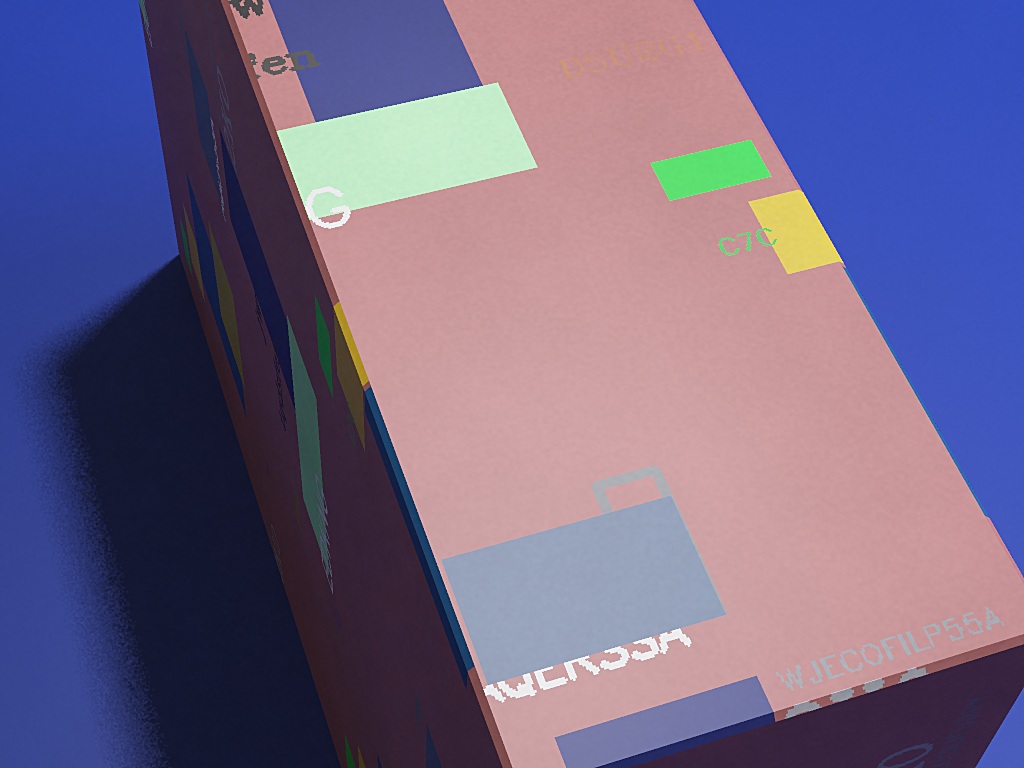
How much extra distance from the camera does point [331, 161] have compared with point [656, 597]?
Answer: 0.035 m
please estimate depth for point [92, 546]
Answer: 0.395 m
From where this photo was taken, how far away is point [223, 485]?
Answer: 0.405 m
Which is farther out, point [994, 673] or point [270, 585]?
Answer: point [270, 585]
